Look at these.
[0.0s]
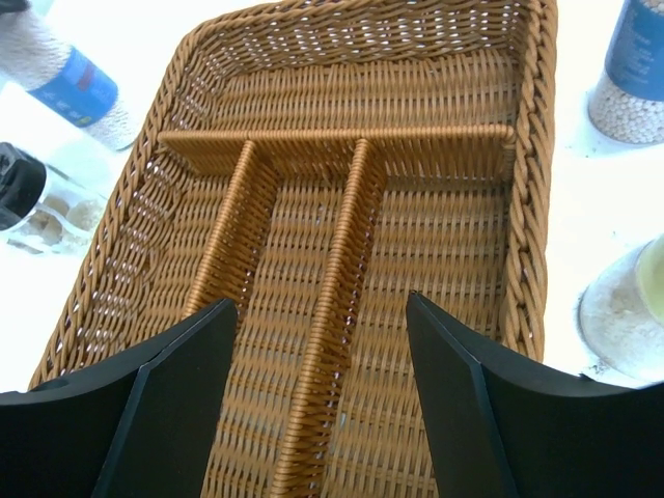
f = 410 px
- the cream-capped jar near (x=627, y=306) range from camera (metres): 0.169
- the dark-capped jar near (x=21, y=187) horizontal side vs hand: left
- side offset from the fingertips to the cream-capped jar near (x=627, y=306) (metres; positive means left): -0.129
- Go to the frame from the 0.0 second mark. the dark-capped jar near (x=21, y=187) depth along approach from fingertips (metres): 0.141
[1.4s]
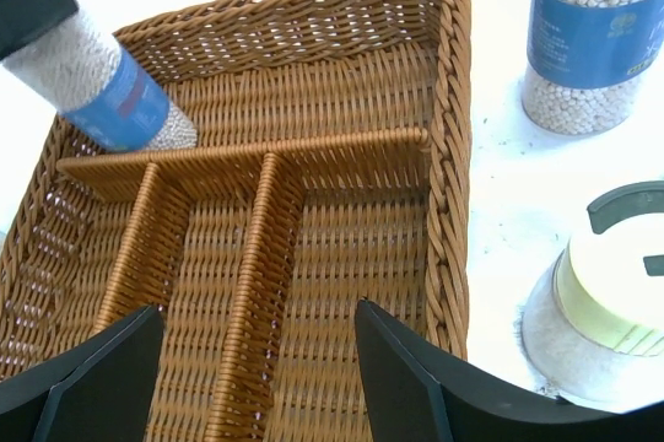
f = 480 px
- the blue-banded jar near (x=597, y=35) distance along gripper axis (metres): 0.123
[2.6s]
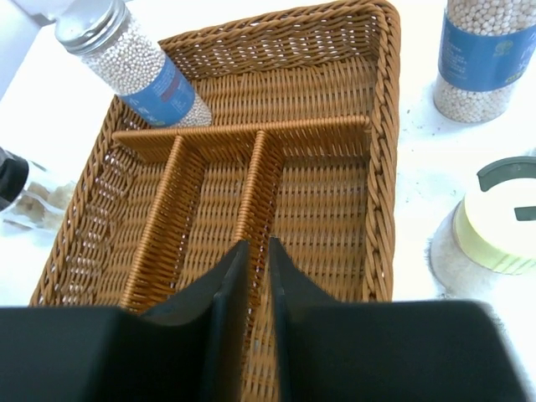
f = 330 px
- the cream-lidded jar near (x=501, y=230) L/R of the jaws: right
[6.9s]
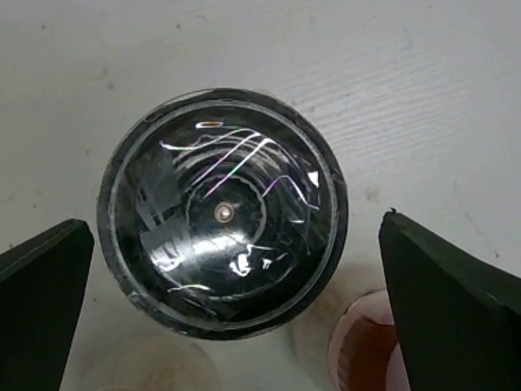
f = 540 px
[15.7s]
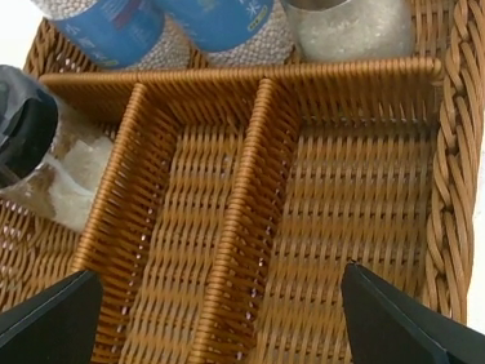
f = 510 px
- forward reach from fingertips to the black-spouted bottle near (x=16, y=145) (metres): 0.105
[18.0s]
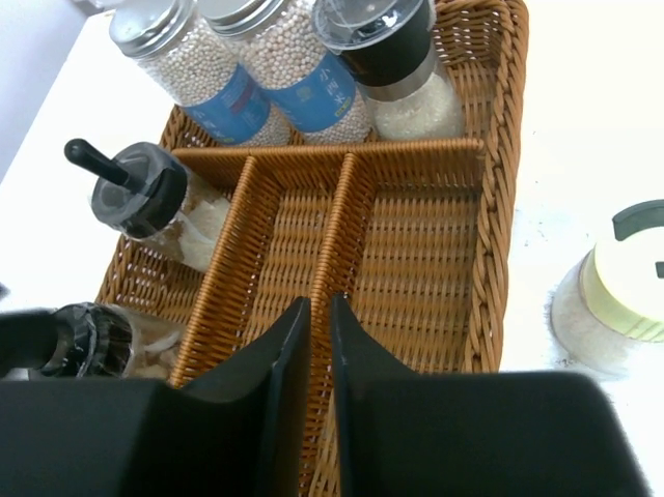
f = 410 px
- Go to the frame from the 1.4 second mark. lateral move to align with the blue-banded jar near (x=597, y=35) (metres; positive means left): -0.146
